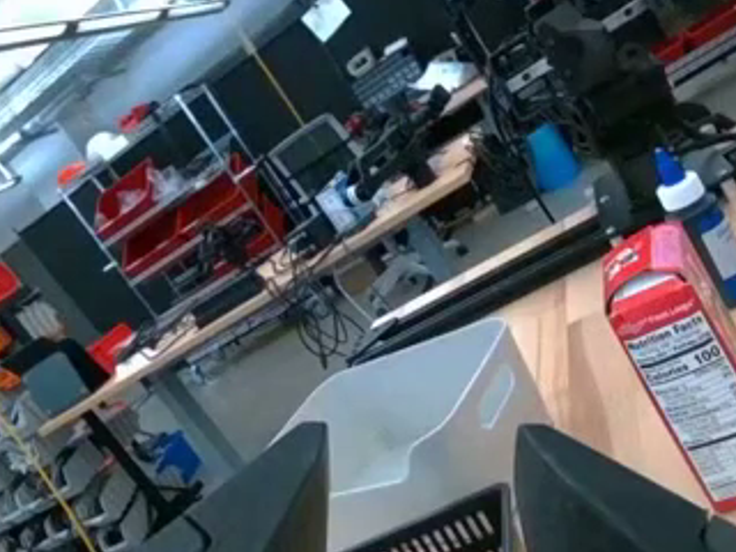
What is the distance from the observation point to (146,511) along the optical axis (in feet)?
9.973

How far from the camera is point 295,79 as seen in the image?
468.6 centimetres

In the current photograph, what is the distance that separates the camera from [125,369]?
8.500 ft

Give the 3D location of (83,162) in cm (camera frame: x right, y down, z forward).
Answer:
(-179.4, -71.3, 473.0)

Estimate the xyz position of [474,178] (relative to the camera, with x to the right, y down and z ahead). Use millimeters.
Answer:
(304, -275, 2156)

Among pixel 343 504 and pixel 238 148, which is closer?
pixel 343 504

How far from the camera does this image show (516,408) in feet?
1.574

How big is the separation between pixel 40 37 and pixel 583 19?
460.1cm

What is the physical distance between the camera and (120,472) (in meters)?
3.035

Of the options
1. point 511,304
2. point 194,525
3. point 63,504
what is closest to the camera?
point 194,525

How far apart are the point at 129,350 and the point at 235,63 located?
2509mm

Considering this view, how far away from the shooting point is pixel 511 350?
0.494 m

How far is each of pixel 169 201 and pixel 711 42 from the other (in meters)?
3.283

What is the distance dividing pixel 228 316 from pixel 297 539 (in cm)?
231.3

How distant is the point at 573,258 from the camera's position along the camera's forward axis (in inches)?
29.58

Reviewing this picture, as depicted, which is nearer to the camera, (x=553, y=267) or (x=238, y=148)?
(x=553, y=267)

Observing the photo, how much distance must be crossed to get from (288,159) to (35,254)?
1.921 m

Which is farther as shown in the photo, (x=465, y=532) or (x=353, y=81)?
(x=353, y=81)

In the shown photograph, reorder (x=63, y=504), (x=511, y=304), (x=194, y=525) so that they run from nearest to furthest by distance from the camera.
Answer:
(x=194, y=525) < (x=511, y=304) < (x=63, y=504)

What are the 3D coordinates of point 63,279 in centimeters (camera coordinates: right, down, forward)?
(-194.2, 2.5, 471.6)

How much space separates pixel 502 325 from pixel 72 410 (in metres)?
2.448

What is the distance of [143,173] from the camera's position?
4711 millimetres

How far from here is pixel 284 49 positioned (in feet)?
15.268
